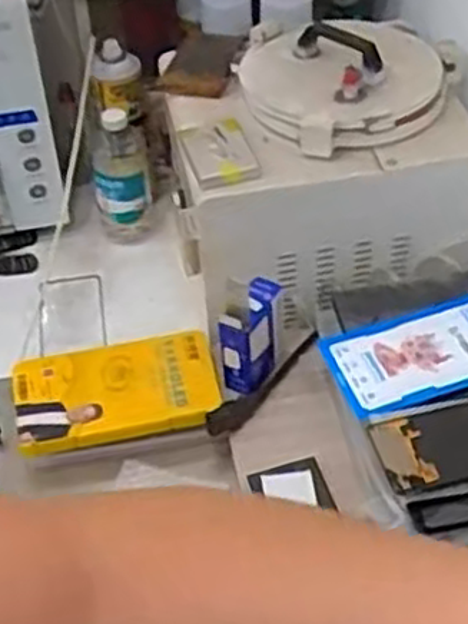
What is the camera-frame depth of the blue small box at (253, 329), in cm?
89.7
